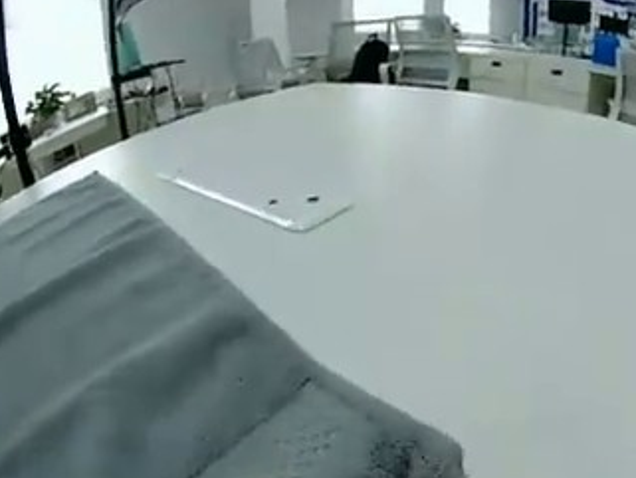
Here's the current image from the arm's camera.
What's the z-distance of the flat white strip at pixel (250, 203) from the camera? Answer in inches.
Roughly 14.1 in

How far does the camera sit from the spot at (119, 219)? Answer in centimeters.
Roughly 38.7 cm

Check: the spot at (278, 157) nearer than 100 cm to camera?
Yes

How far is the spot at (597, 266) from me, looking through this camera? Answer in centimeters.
Roughly 20.5 cm

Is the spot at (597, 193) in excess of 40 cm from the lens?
No

